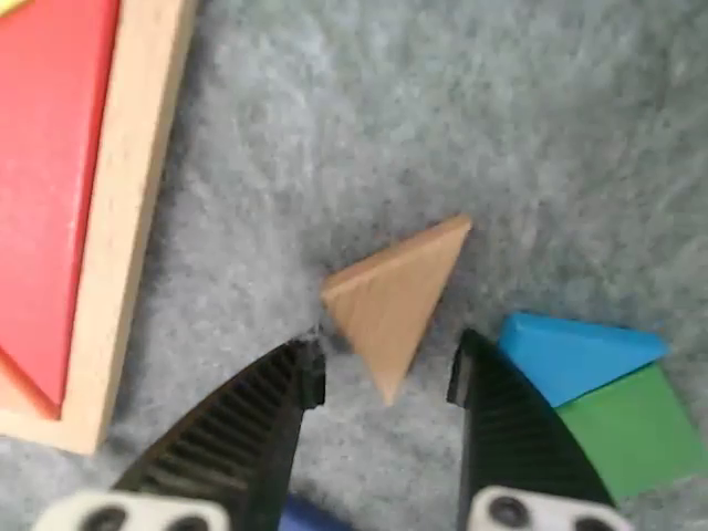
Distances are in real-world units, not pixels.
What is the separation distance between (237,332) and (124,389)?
0.035 m

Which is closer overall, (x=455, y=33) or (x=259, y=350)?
(x=455, y=33)

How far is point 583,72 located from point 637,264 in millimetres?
44

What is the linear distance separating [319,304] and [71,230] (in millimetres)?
54

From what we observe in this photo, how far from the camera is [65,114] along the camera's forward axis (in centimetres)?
9.1

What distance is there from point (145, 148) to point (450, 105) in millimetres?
59

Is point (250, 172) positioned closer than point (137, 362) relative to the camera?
Yes

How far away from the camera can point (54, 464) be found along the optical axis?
0.455ft

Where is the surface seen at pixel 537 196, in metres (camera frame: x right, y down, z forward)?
(0.039, -0.013, 0.104)

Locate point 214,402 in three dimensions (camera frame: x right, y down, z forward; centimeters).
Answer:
(-2.6, 2.7, 9.6)

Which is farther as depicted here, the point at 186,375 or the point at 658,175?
the point at 186,375

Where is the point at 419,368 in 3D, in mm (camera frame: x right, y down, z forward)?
(18, 27, 124)

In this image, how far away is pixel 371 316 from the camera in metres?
0.108

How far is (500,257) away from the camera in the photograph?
0.363ft

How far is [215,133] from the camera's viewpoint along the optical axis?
3.98 inches

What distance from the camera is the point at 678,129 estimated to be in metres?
0.098

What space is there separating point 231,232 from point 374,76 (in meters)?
0.044

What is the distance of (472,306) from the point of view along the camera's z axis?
0.380ft

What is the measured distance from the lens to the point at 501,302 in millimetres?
115

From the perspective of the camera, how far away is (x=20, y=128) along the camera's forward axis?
3.63 inches

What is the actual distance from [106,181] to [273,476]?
63mm
